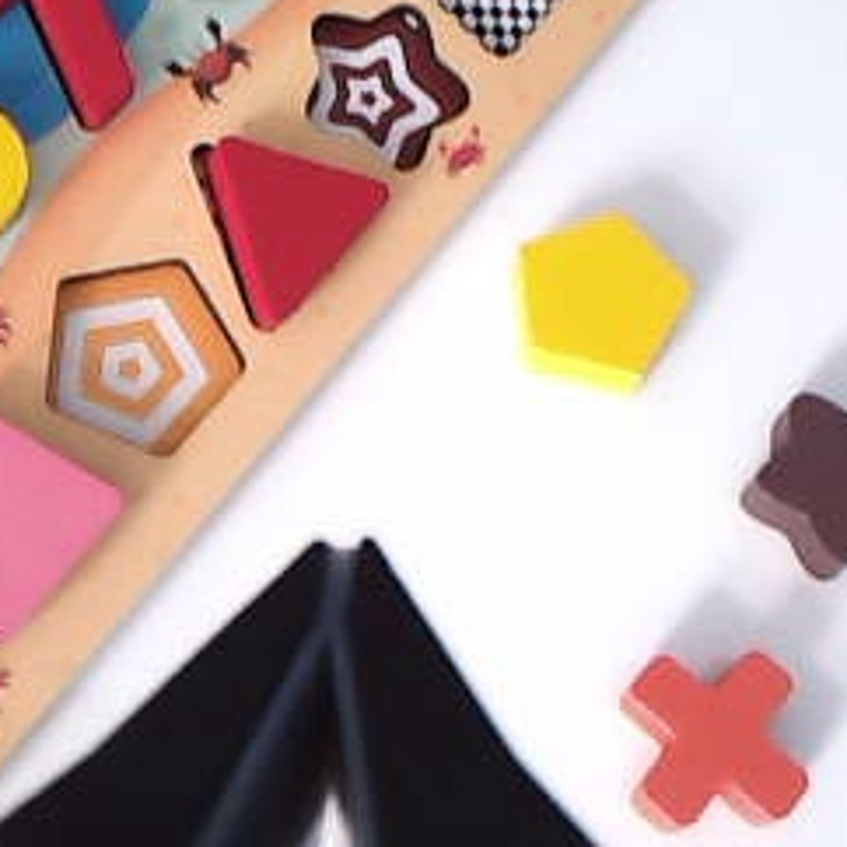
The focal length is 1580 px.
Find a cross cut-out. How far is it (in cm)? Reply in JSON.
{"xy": [712, 729], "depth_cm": 28.6}
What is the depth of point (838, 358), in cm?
32.8
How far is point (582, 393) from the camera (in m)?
0.318
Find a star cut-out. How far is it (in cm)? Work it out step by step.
Pixel: (383, 85)
Edge pixels: (314, 38), (452, 114)
Size in the image = sqrt((452 - 314)^2 + (114 - 38)^2) = 158 px
Actual size: about 3.2 cm
Depth = focal length * actual size / size in the image = 1580 * 3.2 / 158 = 32.0 cm
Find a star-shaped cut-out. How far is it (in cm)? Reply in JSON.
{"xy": [834, 488], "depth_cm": 30.6}
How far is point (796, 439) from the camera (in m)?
0.309
